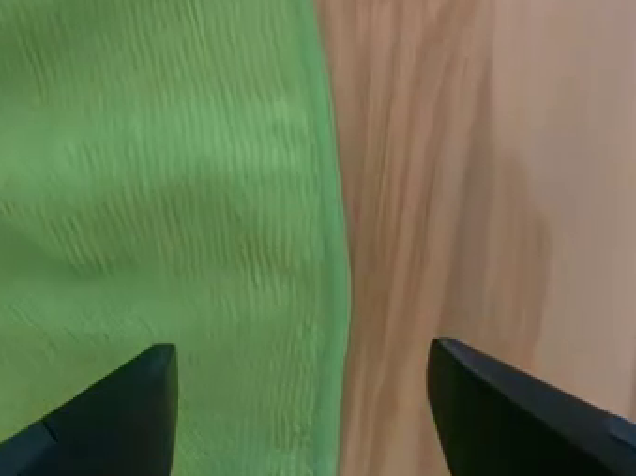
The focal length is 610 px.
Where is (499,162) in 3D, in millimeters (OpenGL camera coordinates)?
(41, 17, -147)

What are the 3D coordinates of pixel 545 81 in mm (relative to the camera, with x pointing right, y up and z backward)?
(51, 36, -148)

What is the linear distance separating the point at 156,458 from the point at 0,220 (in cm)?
7.3

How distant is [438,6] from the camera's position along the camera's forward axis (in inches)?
5.64

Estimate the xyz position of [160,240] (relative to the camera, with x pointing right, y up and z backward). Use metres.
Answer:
(-0.035, -0.001, -0.131)

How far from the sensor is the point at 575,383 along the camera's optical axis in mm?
153

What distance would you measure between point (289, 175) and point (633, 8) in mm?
88

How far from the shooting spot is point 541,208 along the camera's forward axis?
14.9 centimetres

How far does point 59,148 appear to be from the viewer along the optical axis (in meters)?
0.13

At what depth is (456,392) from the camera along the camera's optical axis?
0.315ft

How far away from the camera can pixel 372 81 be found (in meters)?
0.14

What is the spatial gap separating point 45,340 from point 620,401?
0.452 ft

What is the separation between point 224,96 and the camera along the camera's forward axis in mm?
132

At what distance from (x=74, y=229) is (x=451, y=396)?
0.09 m

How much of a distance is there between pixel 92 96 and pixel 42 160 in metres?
0.02

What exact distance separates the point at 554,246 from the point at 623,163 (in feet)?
0.08

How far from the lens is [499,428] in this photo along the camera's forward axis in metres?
0.08

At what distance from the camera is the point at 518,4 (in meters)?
0.15
